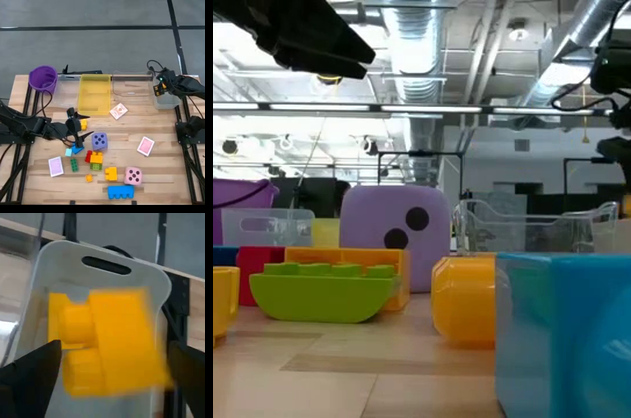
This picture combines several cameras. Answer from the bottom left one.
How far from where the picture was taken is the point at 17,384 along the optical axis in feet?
0.196

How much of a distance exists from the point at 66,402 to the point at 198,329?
22.3 centimetres

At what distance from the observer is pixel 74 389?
0.380ft

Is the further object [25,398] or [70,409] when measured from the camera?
[70,409]

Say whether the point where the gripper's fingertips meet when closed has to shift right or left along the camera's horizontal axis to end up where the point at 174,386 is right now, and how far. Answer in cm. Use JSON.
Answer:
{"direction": "right", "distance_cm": 8.6}

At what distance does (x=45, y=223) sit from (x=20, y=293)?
0.107m

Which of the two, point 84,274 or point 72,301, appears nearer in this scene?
point 84,274

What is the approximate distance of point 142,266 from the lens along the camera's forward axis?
200 millimetres

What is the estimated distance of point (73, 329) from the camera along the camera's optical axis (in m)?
0.128

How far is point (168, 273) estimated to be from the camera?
0.280m

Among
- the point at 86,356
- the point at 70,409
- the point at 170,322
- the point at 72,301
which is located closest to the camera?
the point at 86,356

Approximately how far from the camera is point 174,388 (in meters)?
0.240

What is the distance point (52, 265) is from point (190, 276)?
23.3 centimetres

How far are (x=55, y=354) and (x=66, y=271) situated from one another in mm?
147

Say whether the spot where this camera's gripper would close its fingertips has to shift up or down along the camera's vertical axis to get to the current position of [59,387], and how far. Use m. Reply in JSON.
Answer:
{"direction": "down", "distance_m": 0.066}

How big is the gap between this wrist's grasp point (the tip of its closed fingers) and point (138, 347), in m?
0.021

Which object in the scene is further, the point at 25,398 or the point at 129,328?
the point at 129,328

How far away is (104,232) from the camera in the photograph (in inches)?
51.89

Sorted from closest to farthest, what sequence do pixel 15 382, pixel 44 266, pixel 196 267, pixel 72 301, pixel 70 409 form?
pixel 15 382, pixel 44 266, pixel 70 409, pixel 72 301, pixel 196 267

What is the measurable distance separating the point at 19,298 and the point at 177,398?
0.237 metres

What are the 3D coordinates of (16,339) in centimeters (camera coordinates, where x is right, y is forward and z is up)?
(-6.7, 14.3, -1.8)

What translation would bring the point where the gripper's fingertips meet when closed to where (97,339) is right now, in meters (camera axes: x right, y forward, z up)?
(-0.012, 0.016, 0.003)

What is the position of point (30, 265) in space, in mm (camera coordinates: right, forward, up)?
(-95, 242, 66)

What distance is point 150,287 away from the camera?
0.684 ft

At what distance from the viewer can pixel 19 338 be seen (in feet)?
0.472

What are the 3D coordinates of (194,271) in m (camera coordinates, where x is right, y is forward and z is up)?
(0.727, 1.466, 0.343)

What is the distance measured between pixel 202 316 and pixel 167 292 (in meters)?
0.135
